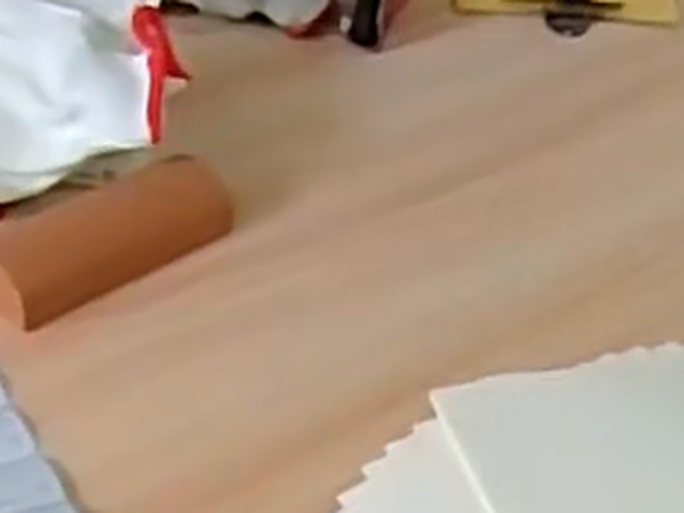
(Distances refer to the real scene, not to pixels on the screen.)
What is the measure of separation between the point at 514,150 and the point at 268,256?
20.4 cm

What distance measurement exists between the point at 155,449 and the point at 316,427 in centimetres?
8.4

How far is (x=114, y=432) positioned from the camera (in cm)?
74.5

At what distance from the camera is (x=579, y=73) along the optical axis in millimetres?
1058

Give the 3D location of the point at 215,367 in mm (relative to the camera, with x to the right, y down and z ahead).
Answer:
(-67, 60, 794)

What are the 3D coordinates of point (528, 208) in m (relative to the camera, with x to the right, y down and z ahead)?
(0.118, -0.030, 0.930)

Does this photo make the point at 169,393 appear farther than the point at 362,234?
No

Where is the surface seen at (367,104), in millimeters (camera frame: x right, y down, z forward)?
(18, -103, 1012)

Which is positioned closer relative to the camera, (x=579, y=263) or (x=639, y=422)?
(x=639, y=422)

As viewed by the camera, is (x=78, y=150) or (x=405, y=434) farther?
(x=78, y=150)

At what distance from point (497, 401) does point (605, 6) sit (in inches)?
19.01

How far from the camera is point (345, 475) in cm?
73.0

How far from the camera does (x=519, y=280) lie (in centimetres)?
87.6

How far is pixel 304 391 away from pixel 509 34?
419mm

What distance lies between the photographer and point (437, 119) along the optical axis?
1.003 meters

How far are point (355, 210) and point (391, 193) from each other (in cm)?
3.0

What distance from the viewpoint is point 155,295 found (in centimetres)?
82.8

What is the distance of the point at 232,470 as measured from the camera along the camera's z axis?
2.402ft

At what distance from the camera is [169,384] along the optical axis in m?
0.778

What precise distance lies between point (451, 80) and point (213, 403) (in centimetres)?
37.0

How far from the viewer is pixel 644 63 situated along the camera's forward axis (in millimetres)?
1066
